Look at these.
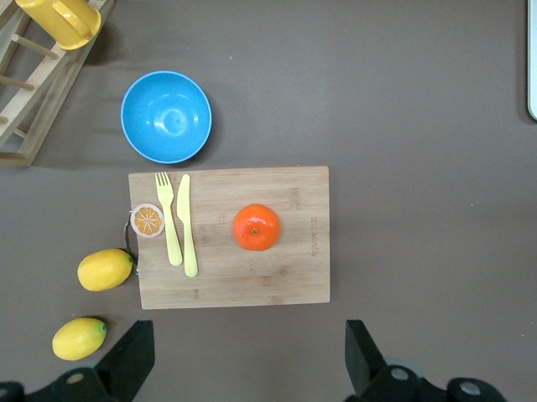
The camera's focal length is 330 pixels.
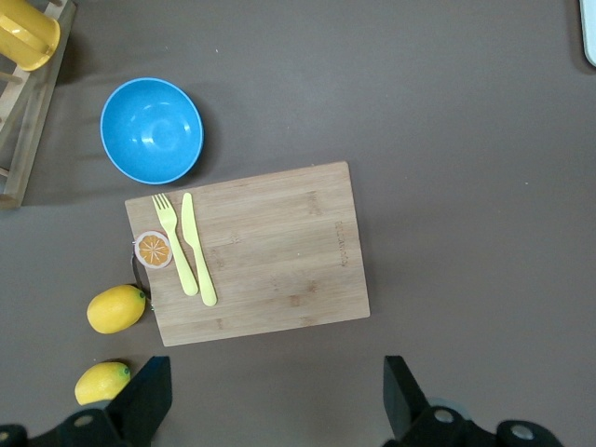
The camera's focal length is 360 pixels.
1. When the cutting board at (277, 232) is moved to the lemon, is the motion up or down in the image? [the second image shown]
down
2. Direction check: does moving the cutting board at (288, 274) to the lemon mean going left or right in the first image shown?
left
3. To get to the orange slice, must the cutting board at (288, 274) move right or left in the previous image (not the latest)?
left
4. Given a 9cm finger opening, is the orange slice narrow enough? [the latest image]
yes
